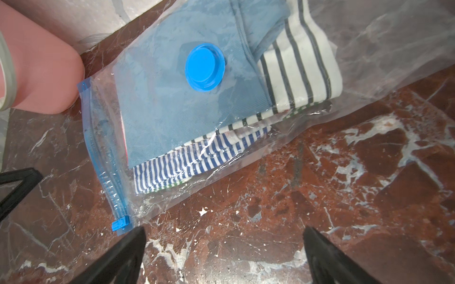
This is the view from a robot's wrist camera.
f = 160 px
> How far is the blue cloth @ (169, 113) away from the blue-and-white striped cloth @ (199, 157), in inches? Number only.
2.8
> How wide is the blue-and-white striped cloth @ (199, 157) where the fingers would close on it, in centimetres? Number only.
4.0
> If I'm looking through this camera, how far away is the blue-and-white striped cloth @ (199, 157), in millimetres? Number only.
221
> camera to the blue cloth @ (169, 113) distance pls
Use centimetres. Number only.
22.4
